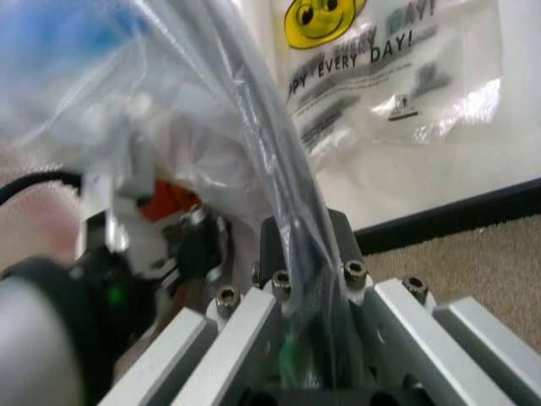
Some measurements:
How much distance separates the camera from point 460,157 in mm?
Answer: From where the picture was taken, point 460,157 is about 418 millimeters away.
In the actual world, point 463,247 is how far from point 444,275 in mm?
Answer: The actual distance between point 463,247 and point 444,275 is close to 51 millimeters.
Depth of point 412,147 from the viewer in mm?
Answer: Judging by eye, point 412,147 is 428 millimeters from the camera.
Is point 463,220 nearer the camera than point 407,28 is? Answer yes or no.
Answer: No.
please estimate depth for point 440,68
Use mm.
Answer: The depth of point 440,68 is 327 millimeters.
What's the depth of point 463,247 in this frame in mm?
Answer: Point 463,247 has a depth from the camera of 455 millimeters.
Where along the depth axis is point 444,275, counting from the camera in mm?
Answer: Point 444,275 lies at roughly 446 millimeters from the camera.
